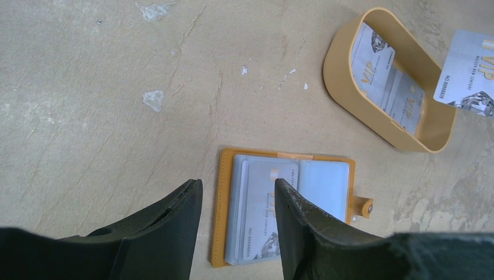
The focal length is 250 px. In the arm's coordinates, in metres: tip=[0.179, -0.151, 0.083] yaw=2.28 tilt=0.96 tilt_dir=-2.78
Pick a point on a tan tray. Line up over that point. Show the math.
Tan tray: pixel (429, 140)
Going straight down, the gripper lands at: (202, 175)
Offset right in the picture ≈ 0.289 m
Offset up in the picture ≈ 0.038 m
Picture right, in the arm's axes = (cos(yaw), sin(yaw)) = (cos(2.28), sin(2.28)) = (-0.651, 0.759)
Picture up, in the arm's axes = (-sin(yaw), cos(yaw)) = (-0.759, -0.651)
Move = offset right * picture right + offset up * picture up = 0.289 * (-0.651, 0.759) + 0.038 * (-0.759, -0.651) = (-0.217, 0.195) m
New position = tip + move = (0.179, -0.151) + (-0.217, 0.195) = (-0.038, 0.044) m
Length of the move = sqrt((-0.217)^2 + 0.195^2) = 0.292 m
Lined up to begin with (within 0.02 m)? 0.292 >= 0.02, so no
